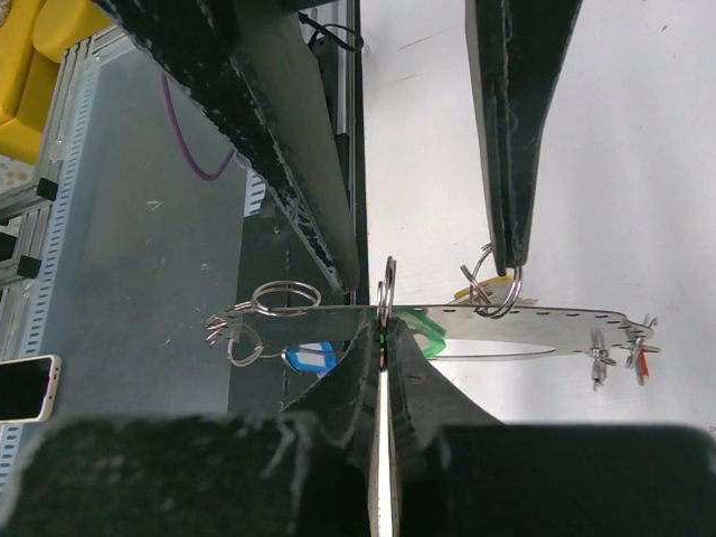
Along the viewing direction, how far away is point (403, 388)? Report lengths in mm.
90 mm.
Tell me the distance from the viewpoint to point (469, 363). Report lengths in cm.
36.5 cm.
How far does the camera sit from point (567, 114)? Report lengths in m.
0.387 m.
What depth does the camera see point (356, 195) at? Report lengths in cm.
47.0 cm.
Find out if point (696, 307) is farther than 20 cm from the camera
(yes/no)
Yes.
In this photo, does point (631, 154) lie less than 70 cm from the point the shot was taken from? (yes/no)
Yes.
